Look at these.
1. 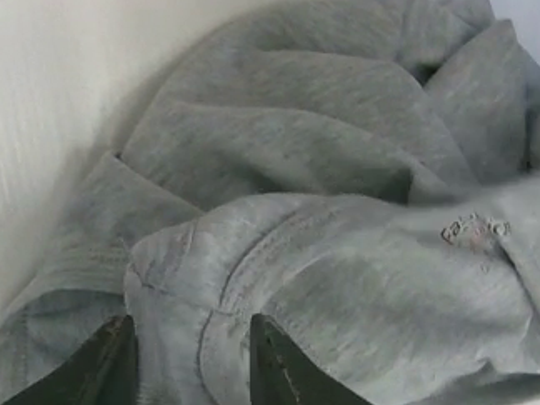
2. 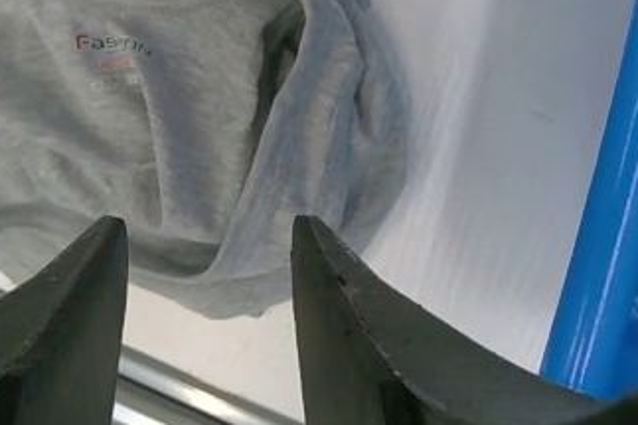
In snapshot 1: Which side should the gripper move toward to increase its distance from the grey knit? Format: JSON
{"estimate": "left"}

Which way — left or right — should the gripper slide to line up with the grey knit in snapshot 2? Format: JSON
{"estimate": "left"}

